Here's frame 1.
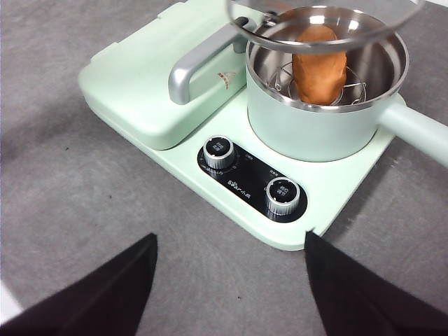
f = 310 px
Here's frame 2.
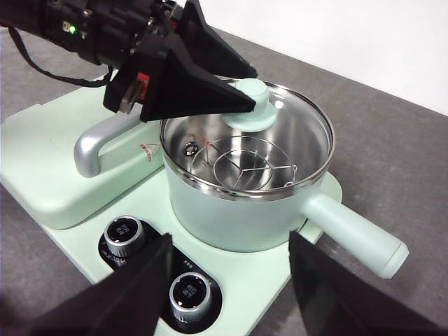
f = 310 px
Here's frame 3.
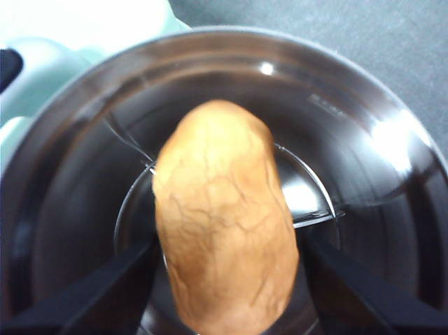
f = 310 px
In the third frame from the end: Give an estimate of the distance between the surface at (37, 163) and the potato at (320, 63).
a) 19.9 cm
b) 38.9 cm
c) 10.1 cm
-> b
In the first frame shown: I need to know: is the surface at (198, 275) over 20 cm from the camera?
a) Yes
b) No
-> a
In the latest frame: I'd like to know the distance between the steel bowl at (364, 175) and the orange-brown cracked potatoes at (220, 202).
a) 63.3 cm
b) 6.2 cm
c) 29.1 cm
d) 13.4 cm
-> b
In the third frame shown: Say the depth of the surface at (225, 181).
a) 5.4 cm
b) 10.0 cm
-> b
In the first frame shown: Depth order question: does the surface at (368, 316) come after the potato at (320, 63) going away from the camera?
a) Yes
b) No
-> b
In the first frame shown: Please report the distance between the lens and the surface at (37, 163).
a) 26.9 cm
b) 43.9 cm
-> b
